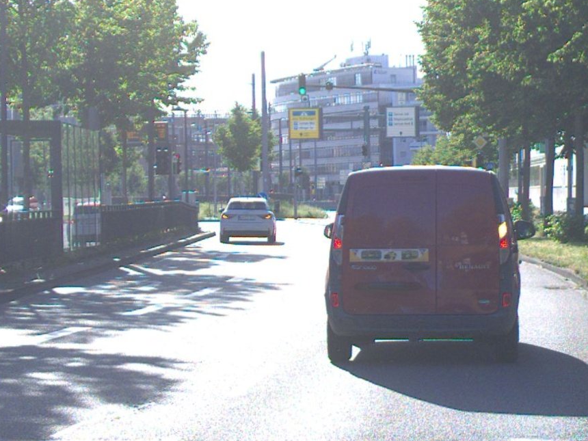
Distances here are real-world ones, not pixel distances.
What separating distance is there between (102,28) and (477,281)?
2458 centimetres

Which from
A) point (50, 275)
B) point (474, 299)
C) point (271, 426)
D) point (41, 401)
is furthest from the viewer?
point (50, 275)

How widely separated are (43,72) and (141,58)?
26.8 feet

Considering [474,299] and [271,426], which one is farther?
[474,299]

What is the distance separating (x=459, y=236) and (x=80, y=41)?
26.1m

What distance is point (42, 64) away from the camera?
44736 millimetres

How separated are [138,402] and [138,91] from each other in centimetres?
3608

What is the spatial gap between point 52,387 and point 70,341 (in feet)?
19.4

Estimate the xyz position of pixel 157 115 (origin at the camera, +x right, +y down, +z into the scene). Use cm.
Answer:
(-370, -284, 6386)

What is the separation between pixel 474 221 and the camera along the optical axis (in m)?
20.2

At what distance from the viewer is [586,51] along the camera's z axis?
2029 inches

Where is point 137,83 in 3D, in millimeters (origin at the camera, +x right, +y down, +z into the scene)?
(-3615, -3137, 54396)

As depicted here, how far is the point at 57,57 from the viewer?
45.3 metres

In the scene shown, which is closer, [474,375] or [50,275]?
[474,375]

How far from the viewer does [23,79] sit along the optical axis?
144 ft

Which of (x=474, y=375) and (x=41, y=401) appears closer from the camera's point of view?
(x=41, y=401)

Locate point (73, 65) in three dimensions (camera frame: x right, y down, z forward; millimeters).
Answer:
(-4221, -2957, 45161)

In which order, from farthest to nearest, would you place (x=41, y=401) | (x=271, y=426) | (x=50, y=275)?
1. (x=50, y=275)
2. (x=41, y=401)
3. (x=271, y=426)

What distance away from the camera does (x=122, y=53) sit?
5266 cm

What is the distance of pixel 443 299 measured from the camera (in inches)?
796

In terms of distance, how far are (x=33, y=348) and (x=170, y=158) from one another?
166 feet

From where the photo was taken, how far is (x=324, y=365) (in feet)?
71.2

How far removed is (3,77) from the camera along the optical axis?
39104 millimetres
